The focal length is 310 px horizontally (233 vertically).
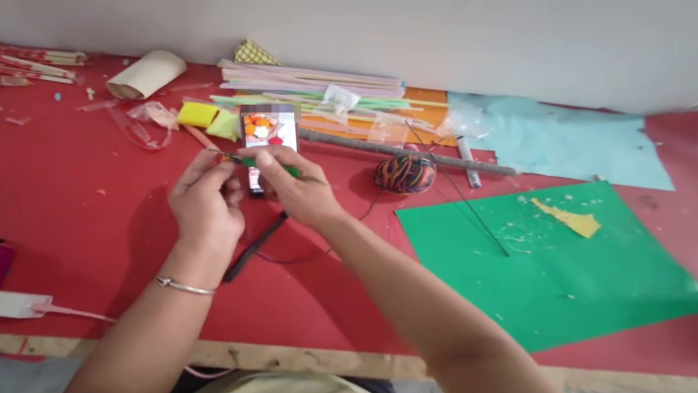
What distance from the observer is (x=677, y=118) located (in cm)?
72.6

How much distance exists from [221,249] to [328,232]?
0.112m

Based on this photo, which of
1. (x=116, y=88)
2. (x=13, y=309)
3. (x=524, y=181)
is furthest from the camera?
(x=524, y=181)

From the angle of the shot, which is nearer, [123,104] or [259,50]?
[123,104]

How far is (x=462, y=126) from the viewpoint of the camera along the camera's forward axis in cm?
58.6

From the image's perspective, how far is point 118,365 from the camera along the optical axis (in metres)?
0.205

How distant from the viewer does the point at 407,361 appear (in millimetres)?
364

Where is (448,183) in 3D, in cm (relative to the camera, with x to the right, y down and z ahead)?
(14.0, -2.3, 52.4)

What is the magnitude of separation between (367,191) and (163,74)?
1.307 ft

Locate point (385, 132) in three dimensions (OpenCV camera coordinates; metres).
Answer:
(0.051, -0.135, 0.549)

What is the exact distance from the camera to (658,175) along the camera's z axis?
2.198 feet

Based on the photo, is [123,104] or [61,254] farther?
[123,104]

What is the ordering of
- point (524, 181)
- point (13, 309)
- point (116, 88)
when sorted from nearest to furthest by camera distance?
point (13, 309)
point (116, 88)
point (524, 181)

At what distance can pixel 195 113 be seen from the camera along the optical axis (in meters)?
0.442

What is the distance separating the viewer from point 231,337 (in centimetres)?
31.6

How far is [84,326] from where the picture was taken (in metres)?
0.267

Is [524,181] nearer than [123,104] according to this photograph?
No

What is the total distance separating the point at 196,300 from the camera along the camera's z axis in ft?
0.841

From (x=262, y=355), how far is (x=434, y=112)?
1.860 ft

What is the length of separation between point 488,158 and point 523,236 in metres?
0.175

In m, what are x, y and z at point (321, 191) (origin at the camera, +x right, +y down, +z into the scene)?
(-0.031, -0.007, 0.327)

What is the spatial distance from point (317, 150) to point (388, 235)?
193mm

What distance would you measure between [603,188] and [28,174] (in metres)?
0.863
